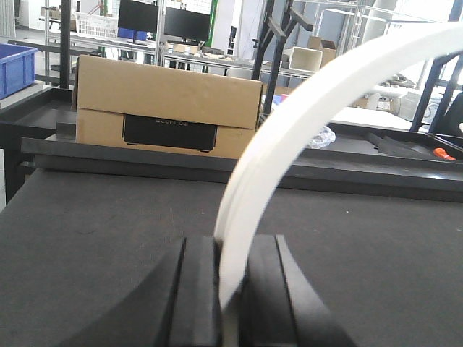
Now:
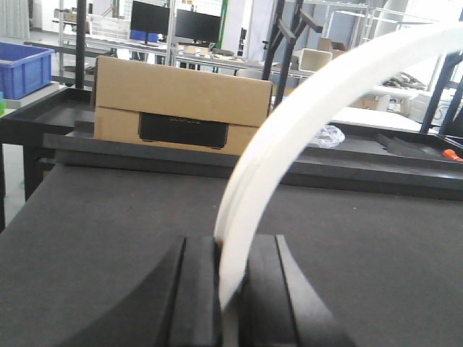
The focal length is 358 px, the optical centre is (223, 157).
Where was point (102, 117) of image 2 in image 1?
[84, 119]
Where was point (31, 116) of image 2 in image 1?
[12, 118]
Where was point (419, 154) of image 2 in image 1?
[411, 153]
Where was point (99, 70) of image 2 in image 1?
[80, 70]
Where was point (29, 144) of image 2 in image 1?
[9, 148]
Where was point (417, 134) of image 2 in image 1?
[407, 132]
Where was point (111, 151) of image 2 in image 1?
[94, 155]
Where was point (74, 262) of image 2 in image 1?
[50, 277]
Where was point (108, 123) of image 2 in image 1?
[90, 125]
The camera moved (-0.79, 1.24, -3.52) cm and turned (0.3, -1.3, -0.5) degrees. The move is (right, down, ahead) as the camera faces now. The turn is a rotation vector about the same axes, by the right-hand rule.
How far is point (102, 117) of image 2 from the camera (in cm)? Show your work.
Same point in image 1: (84, 119)
Lens distortion: small
Corrected for the turn = (84, 119) rotated by (-0.3, 1.3, 0.5) degrees = (94, 120)
Shift in x = 94 - 102 = -8 px, too small to triangulate
Estimated depth ≈ 91.5 cm
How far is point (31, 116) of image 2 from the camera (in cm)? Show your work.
Same point in image 1: (12, 118)
Lens distortion: small
Corrected for the turn = (12, 118) rotated by (-0.3, 1.3, 0.5) degrees = (23, 119)
Shift in x = 23 - 31 = -8 px, too small to triangulate
Estimated depth ≈ 132.9 cm
